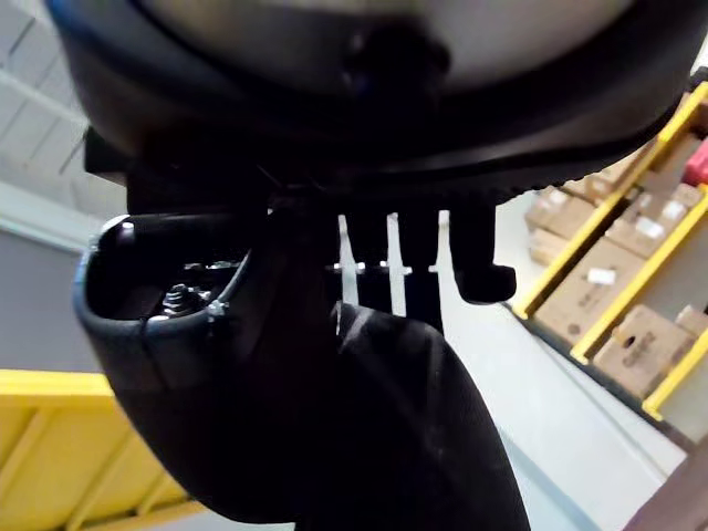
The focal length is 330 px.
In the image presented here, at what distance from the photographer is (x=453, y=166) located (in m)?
0.065

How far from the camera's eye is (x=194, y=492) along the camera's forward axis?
0.215ft

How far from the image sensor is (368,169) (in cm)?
6.3

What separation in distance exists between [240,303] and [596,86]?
0.066 metres

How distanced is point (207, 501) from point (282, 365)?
0.107 feet

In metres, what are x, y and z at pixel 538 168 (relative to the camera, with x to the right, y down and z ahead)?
(0.035, -0.020, 0.067)

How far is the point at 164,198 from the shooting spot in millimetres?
63

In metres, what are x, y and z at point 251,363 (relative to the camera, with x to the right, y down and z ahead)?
(-0.018, 0.015, 0.056)

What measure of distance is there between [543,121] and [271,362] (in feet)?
0.203

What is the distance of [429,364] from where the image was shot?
83 millimetres

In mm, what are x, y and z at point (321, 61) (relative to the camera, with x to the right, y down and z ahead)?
(-6, -31, 50)

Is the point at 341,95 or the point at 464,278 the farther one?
the point at 464,278

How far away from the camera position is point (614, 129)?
6.1cm

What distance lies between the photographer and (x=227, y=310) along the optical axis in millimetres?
52

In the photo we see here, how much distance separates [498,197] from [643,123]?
0.029m

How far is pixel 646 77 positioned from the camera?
5.3 cm

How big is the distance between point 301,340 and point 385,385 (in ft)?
0.077

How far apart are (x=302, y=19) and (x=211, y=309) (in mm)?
43

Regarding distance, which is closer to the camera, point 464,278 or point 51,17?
point 51,17

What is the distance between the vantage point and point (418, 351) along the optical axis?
0.277 feet

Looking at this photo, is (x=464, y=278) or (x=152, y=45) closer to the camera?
(x=152, y=45)
